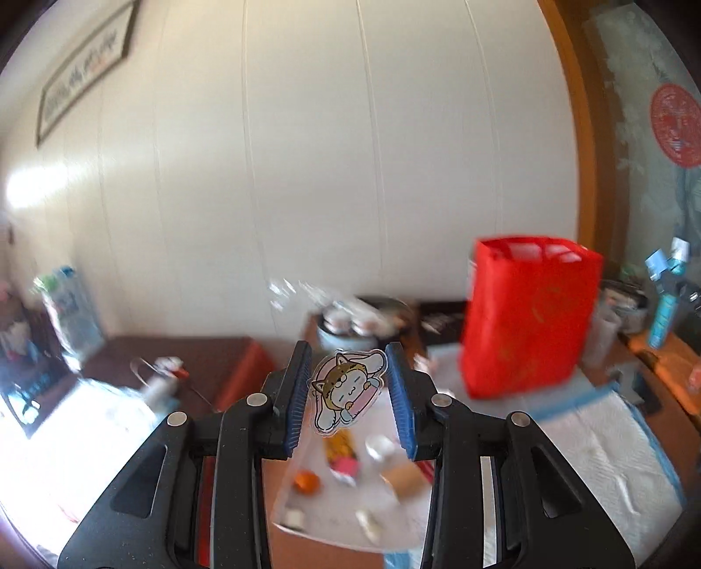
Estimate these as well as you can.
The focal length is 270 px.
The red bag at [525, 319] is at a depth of 37.7 cm.
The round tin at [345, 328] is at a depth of 65.6 cm.
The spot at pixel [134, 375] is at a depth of 69.6 cm.
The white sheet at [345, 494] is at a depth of 31.7 cm.
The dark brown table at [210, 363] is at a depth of 78.7 cm.
